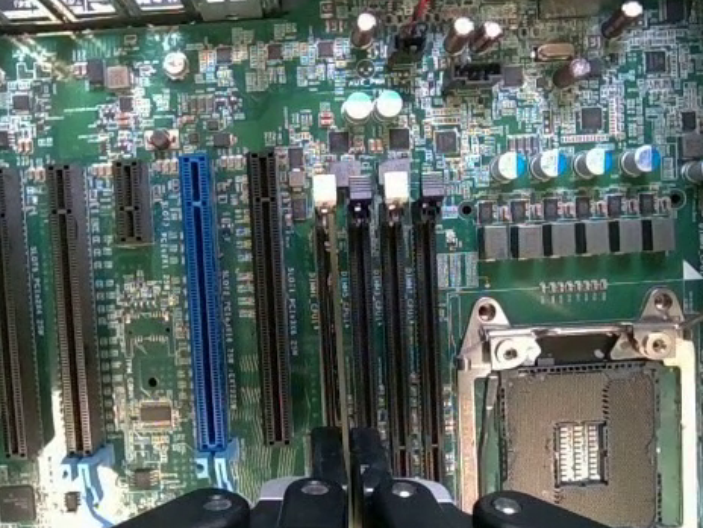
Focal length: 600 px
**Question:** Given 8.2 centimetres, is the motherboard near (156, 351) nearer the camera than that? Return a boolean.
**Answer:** false

